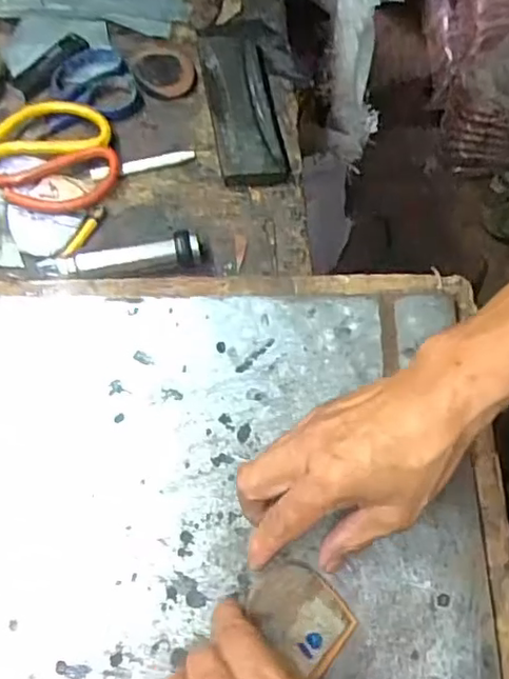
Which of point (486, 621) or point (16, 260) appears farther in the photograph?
point (16, 260)

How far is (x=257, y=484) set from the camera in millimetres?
359

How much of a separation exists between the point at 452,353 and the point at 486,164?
1413mm

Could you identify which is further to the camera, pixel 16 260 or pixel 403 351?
pixel 16 260

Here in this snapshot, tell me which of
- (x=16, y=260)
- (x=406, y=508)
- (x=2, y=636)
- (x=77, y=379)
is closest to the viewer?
(x=406, y=508)

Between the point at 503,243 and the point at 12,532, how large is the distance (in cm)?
152.1

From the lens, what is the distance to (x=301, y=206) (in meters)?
0.531

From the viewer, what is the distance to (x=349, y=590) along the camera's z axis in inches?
15.13

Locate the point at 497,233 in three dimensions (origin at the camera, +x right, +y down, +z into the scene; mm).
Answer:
(615, -268, 1642)

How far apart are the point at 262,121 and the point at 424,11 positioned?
1479 mm

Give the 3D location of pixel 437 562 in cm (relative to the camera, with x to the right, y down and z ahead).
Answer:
(11.2, 13.7, 38.9)

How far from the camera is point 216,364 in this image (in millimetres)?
439

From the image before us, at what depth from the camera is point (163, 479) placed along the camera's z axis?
41.0cm

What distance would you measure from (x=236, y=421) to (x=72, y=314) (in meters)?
0.138

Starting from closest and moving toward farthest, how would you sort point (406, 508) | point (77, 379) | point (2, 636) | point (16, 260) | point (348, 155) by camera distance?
point (406, 508) < point (2, 636) < point (77, 379) < point (16, 260) < point (348, 155)

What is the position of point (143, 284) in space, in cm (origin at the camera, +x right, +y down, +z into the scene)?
(-7.9, -3.9, 46.3)

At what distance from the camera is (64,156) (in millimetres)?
523

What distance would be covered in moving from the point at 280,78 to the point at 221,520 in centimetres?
40.0

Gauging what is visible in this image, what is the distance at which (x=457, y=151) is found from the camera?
5.141ft

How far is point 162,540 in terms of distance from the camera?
39.5 cm

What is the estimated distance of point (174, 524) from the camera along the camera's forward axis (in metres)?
0.399

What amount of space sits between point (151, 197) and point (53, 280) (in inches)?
4.45

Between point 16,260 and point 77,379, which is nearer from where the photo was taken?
point 77,379
